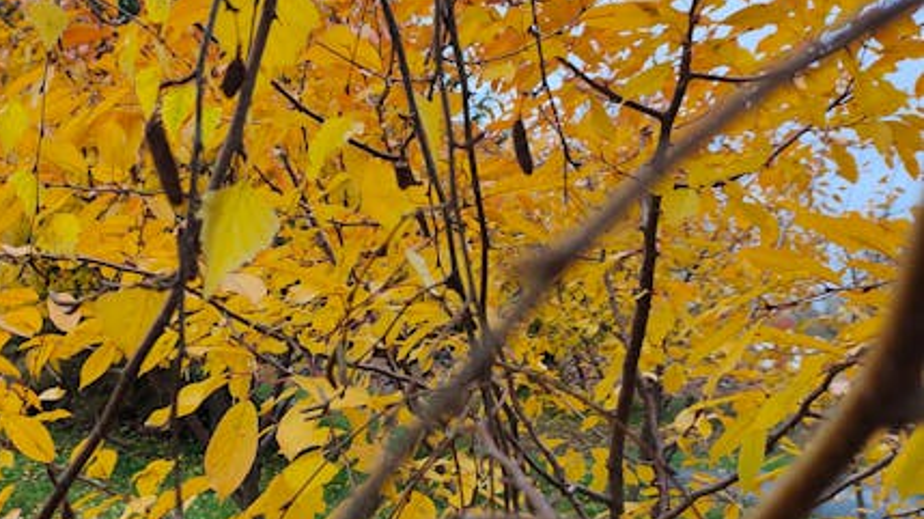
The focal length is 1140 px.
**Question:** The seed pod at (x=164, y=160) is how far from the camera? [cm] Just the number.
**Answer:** 39.0

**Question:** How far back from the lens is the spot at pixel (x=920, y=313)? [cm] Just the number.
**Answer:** 15.1

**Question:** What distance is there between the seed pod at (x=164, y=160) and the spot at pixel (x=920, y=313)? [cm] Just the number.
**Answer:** 28.5

